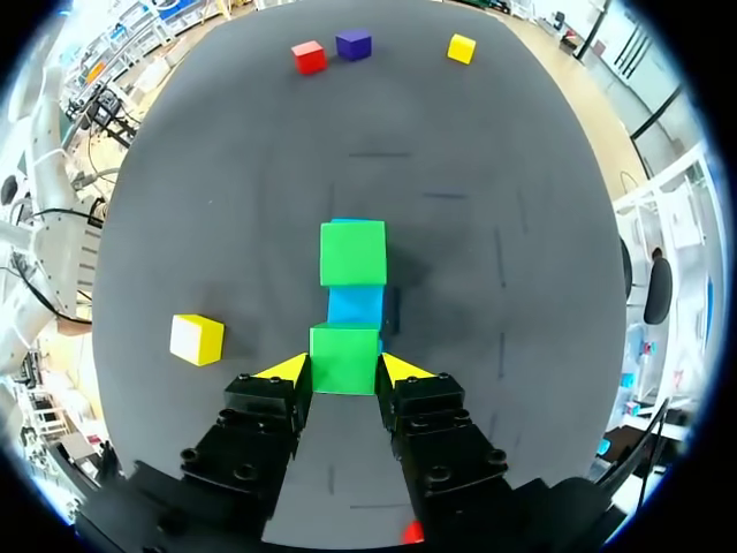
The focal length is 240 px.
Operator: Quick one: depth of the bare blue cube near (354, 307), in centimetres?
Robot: 13 centimetres
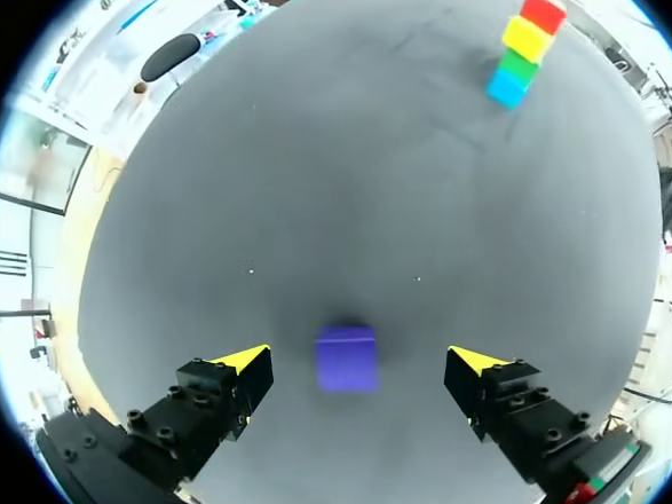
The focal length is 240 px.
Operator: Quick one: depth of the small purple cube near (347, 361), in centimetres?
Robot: 11 centimetres
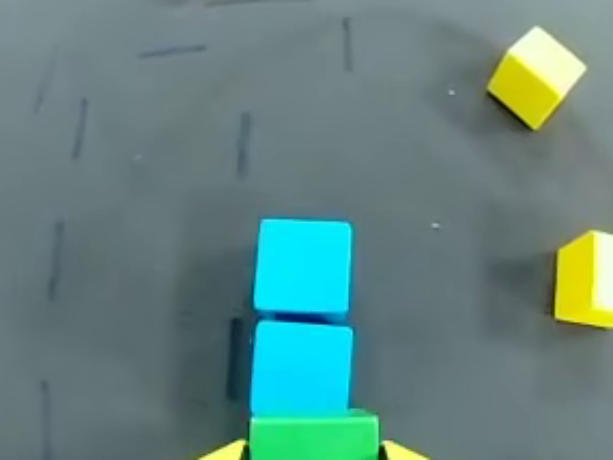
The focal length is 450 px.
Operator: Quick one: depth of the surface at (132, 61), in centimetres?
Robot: 21 centimetres
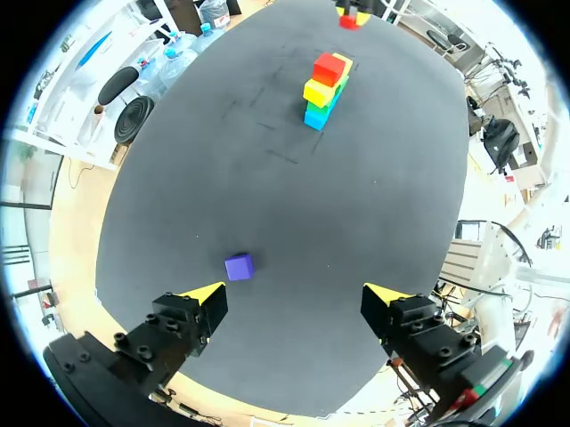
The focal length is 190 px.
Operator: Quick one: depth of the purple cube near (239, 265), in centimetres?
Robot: 24 centimetres
